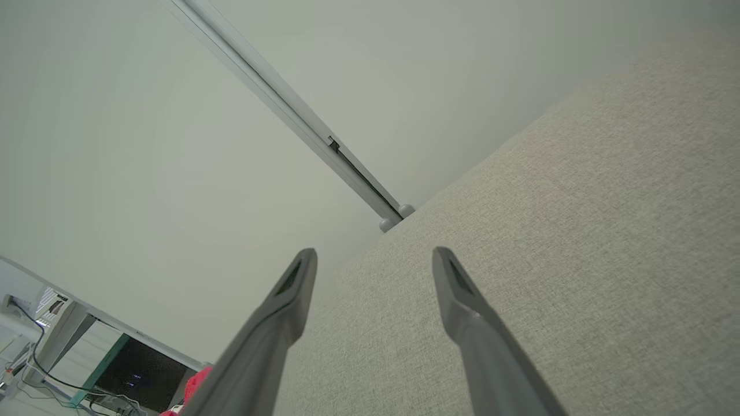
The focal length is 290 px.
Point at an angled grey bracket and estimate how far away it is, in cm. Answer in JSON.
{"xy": [196, 15], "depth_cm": 55.3}
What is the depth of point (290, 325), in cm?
7.9
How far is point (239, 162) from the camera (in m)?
0.709
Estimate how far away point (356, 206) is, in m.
0.781
